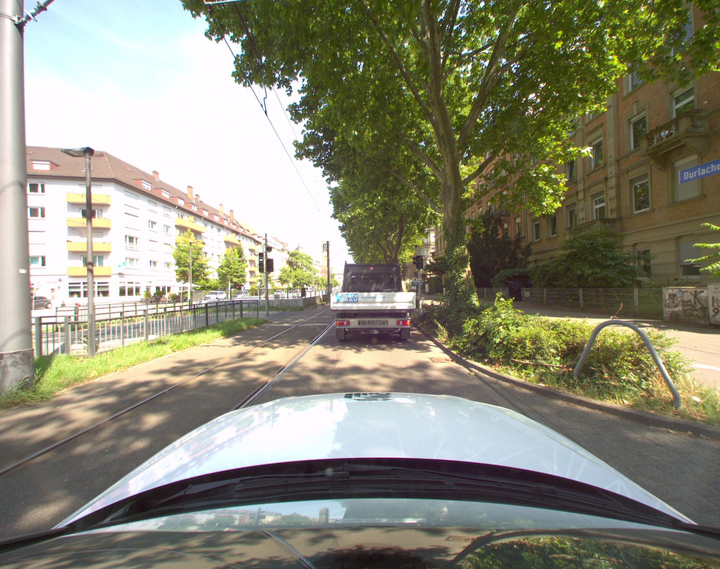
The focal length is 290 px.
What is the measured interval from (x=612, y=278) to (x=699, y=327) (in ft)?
14.4

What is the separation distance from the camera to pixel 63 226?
114 ft

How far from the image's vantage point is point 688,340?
20.6 ft

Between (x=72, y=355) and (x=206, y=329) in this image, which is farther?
(x=206, y=329)

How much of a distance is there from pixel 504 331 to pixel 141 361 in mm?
7163

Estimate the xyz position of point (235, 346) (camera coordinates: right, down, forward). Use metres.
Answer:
(-3.26, 1.60, 7.53)

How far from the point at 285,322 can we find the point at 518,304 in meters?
13.4

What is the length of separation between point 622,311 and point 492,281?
11536mm

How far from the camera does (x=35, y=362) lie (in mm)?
4142

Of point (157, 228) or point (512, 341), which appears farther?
point (157, 228)

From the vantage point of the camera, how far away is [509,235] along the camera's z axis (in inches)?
1008

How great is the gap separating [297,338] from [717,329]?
10878 millimetres

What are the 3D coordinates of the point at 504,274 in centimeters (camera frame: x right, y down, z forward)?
(1040, -69, 2046)

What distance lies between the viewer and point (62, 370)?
5044 mm

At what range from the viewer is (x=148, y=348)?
277 inches

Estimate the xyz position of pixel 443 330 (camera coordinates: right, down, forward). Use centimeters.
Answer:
(244, 132, 829)

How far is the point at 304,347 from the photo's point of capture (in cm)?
723

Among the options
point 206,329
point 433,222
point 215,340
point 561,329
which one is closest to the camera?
point 561,329

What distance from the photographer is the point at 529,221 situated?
26.5 metres

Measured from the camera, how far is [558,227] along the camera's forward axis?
22.5 meters

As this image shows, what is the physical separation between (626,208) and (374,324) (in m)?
18.6

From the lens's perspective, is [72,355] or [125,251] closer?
[72,355]

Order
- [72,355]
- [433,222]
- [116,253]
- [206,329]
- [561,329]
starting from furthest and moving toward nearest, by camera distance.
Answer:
1. [116,253]
2. [433,222]
3. [206,329]
4. [72,355]
5. [561,329]
